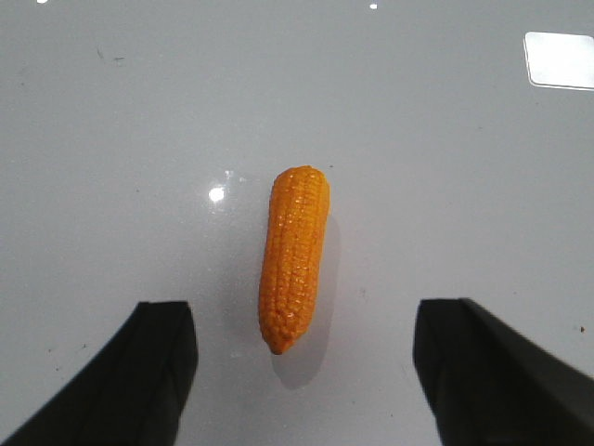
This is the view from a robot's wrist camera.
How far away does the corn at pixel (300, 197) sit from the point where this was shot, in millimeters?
322
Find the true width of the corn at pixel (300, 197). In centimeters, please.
3.7
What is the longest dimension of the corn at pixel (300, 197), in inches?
5.2
